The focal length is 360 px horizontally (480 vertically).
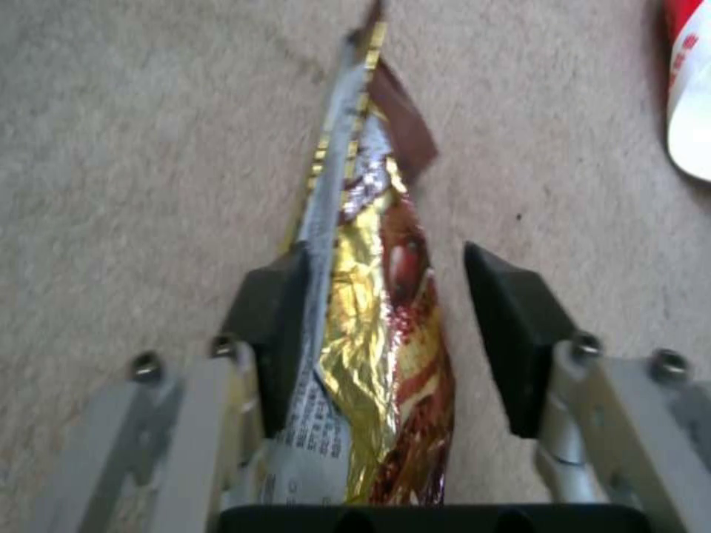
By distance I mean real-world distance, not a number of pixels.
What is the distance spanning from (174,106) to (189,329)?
65mm

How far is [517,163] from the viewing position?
0.19m

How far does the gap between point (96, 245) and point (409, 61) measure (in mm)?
150

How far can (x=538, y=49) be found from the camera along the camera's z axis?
0.22 metres

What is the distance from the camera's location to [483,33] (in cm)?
20.7

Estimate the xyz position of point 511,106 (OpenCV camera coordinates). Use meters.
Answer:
(0.090, -0.068, 0.201)

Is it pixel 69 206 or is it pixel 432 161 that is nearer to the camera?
pixel 69 206

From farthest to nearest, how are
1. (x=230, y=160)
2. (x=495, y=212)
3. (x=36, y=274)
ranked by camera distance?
(x=495, y=212) > (x=230, y=160) > (x=36, y=274)

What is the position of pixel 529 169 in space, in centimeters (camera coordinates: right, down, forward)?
(9.7, -4.1, 19.5)

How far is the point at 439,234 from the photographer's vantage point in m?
0.16

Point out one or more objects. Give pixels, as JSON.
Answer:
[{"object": "gold-and-red snack wrapper", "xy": [377, 326]}]

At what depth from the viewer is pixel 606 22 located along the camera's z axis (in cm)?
25.6

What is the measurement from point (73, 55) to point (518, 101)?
0.691ft

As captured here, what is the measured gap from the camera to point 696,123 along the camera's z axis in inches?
8.88

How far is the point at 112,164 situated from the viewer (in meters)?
0.12

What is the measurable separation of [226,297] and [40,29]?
0.10 meters

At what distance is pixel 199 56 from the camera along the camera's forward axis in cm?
14.4
